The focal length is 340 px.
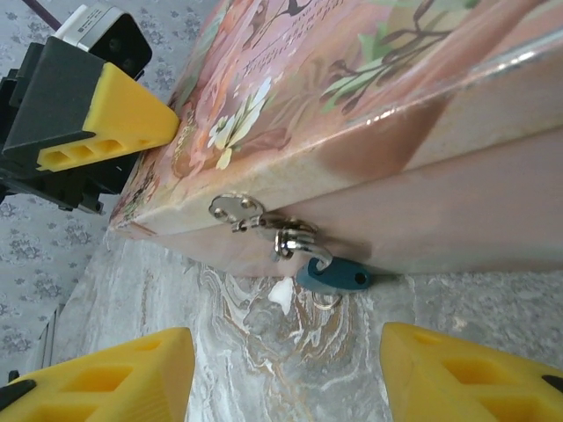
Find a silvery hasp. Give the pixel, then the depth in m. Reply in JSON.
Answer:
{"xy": [239, 212], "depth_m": 0.103}

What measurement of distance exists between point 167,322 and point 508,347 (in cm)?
24.3

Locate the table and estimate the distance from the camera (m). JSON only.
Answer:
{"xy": [475, 294], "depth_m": 0.115}

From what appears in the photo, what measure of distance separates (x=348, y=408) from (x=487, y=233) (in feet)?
0.28

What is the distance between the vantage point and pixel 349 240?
11.4cm

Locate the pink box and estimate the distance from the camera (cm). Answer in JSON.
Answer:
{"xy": [378, 71], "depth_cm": 6.3}

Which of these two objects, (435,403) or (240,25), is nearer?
(435,403)

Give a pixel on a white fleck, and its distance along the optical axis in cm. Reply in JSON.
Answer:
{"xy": [281, 293], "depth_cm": 18.8}

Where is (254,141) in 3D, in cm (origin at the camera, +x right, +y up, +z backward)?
(-0.7, 1.8, -9.0)

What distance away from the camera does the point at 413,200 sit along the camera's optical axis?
81 millimetres

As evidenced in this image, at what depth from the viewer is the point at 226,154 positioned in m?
0.10

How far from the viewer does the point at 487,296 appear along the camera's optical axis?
0.11 m

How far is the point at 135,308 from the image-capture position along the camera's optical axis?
34.4cm

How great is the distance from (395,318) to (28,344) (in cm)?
77.4

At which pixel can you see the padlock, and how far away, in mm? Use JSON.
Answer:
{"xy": [333, 277], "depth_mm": 132}

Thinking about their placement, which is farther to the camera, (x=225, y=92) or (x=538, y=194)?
(x=225, y=92)

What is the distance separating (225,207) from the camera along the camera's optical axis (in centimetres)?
10.3

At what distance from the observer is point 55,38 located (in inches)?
6.13

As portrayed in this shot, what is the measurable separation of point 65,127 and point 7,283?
0.65 m

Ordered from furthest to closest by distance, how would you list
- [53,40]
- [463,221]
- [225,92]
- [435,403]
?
[53,40] > [225,92] > [463,221] > [435,403]

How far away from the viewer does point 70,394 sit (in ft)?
0.20

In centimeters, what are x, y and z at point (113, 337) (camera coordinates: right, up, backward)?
(-17.7, -13.2, -35.7)
